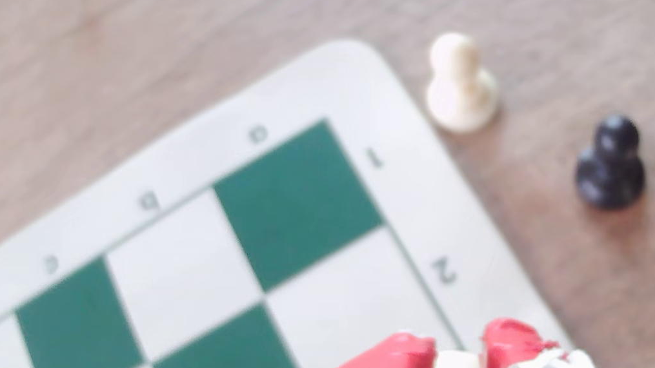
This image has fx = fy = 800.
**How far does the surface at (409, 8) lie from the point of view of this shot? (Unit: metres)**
Approximately 0.233 m.

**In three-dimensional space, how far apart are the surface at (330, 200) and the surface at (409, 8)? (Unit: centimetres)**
My estimate is 6.4 cm.

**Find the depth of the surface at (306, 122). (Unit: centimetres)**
Maybe 22.4 cm.

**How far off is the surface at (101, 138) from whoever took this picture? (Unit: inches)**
Somewhere near 9.5 in.

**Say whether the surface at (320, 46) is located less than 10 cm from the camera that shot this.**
Nope.

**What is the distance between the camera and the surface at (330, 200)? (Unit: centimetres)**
Approximately 21.3 cm.

